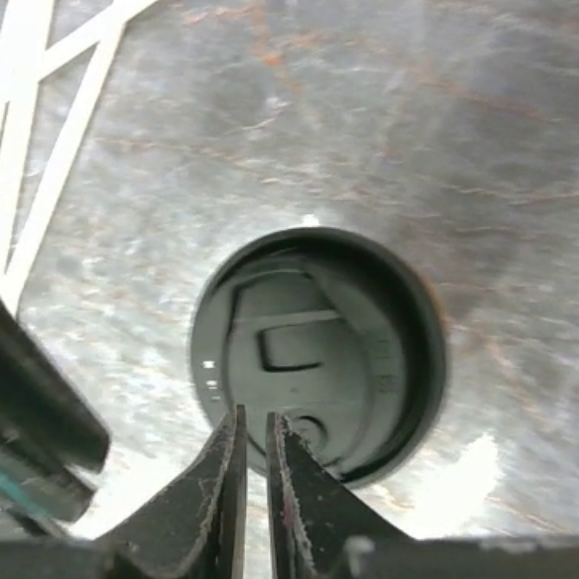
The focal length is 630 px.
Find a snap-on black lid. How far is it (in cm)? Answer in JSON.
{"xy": [319, 330], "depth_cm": 19.2}
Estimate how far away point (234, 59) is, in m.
0.299
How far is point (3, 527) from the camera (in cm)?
41.5
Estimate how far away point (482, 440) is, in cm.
27.9
